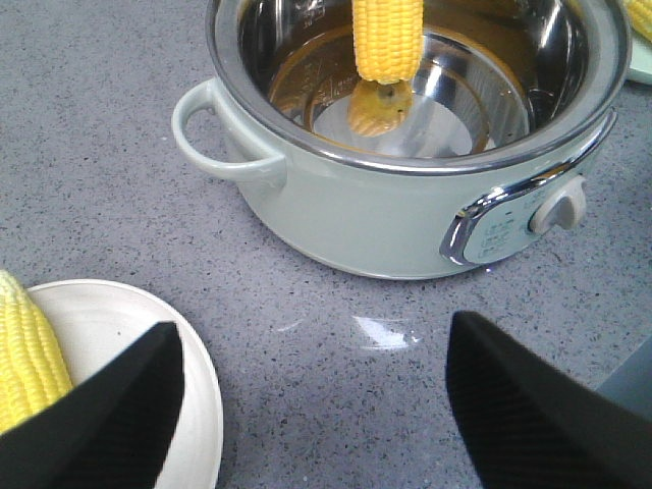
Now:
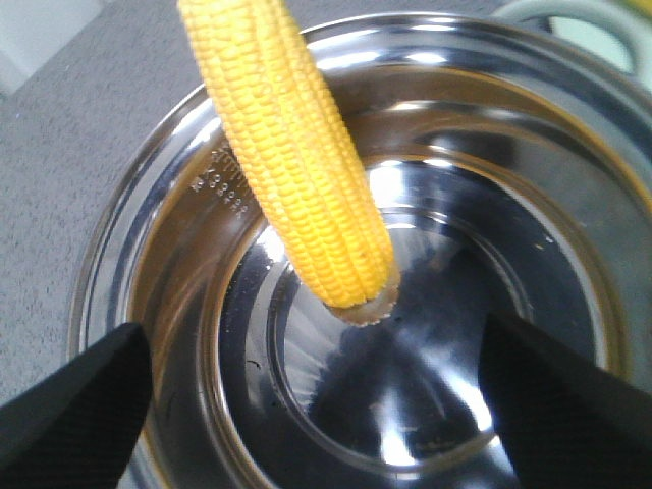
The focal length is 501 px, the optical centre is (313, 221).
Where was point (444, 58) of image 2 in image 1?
out of view
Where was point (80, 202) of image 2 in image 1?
[164, 18]
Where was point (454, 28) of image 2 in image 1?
out of view
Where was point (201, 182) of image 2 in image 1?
out of view
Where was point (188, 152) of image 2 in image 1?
out of view
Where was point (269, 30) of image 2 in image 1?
out of view
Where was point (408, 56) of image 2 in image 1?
out of view
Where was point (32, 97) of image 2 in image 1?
out of view
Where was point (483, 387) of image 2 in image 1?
on the gripper
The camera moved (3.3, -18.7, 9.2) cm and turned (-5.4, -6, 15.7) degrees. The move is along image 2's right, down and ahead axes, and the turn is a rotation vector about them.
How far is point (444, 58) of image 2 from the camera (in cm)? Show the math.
In image 1: out of view, so can't triangulate
Depth ≈ 22.0 cm
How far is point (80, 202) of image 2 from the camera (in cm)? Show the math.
In image 1: (164, 18)
Lens distortion: small
Corrected for the turn = (164, 18) rotated by (5.4, 6, -15.7) degrees = (159, 11)
Shift in y = 11 − 202 = -191 px
Pixels from centre = 11 − 221 = -210 px
Depth = (focal length × move down − pixels from centre × move ahead) / shift = (501 × (-18.7) − (-210) × 9.2) / (-191) = (-9368.7 − (-1932)) / (-191) = -7436.7 / (-191) = 38.9 cm
